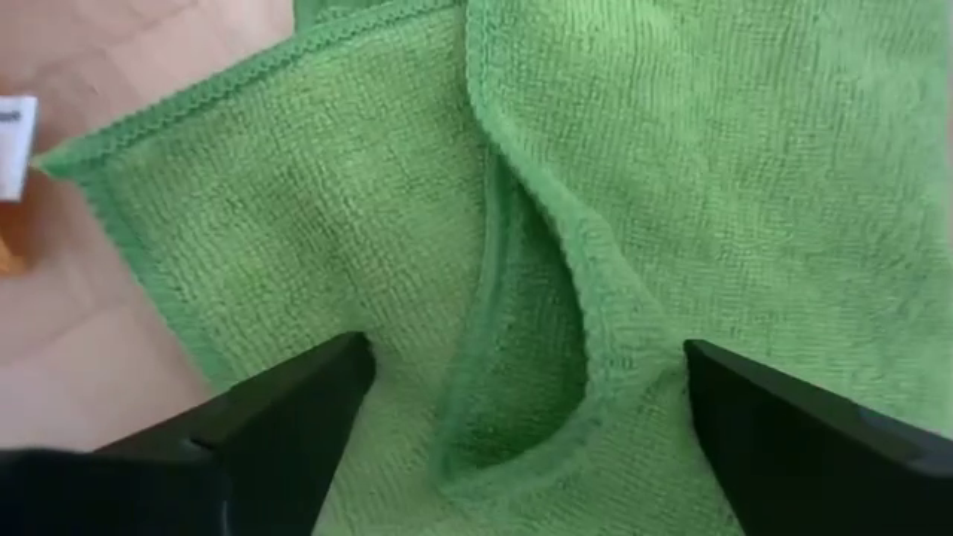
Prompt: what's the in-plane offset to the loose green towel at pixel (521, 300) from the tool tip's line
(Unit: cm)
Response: 0.2 to the left and 1.4 up

